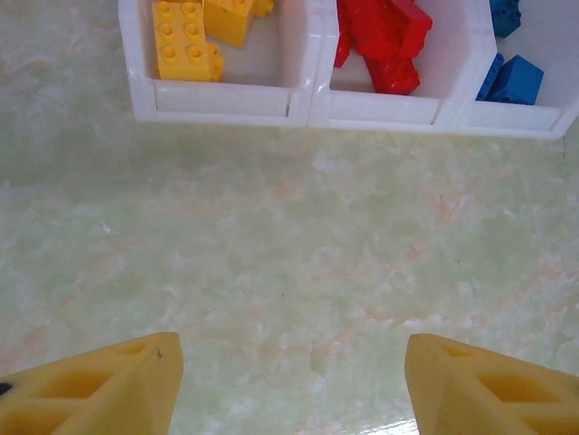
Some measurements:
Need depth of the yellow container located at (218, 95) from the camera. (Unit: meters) 0.240 metres
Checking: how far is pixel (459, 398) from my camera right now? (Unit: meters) 0.066 metres
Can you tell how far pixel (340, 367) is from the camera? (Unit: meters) 0.268 metres
